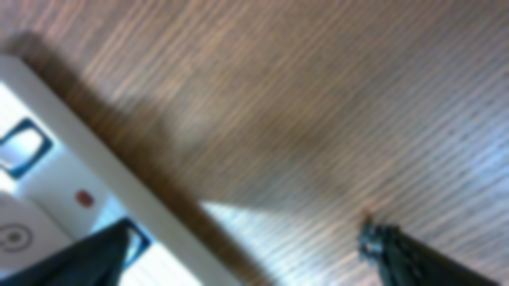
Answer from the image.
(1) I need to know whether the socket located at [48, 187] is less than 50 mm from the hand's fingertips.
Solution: No.
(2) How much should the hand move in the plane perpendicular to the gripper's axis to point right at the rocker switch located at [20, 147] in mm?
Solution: Left 89 mm and up 29 mm.
